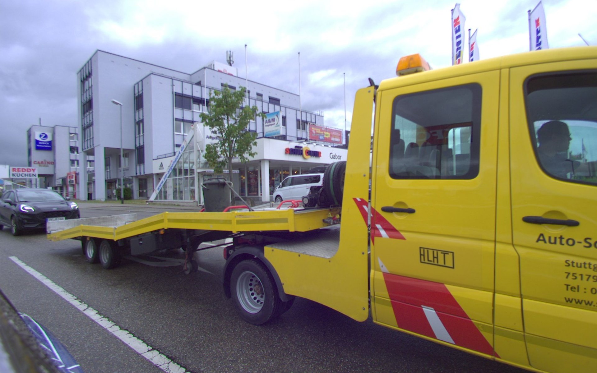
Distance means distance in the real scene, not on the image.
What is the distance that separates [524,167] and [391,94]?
101cm

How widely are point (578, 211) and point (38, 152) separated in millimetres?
92243

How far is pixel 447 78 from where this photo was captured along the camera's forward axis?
2.18 metres

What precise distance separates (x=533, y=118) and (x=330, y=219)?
2150 millimetres

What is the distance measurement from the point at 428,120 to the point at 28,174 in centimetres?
6980

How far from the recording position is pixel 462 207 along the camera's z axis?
2.01 m

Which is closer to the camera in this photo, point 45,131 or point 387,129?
point 387,129

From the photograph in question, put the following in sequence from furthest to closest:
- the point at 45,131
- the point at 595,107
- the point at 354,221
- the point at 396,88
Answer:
the point at 45,131 > the point at 354,221 > the point at 396,88 > the point at 595,107

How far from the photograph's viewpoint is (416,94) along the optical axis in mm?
2202

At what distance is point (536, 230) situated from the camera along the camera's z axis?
1.80 m

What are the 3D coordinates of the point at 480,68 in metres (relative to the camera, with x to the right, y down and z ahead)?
(1.24, -0.75, 2.05)

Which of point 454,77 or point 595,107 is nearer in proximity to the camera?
point 595,107

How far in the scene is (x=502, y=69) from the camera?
1.97 m

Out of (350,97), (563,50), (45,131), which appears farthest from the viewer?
(45,131)

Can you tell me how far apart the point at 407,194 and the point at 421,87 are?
76 cm

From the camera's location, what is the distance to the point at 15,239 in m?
9.63

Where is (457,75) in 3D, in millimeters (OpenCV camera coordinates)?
(1126, -734, 2132)

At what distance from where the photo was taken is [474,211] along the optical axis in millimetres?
1985

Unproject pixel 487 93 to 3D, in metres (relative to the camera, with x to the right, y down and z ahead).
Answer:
(1.24, -0.57, 1.99)

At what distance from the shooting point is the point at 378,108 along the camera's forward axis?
8.09ft

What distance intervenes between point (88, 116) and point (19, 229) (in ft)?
114

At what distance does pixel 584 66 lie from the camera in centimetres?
172
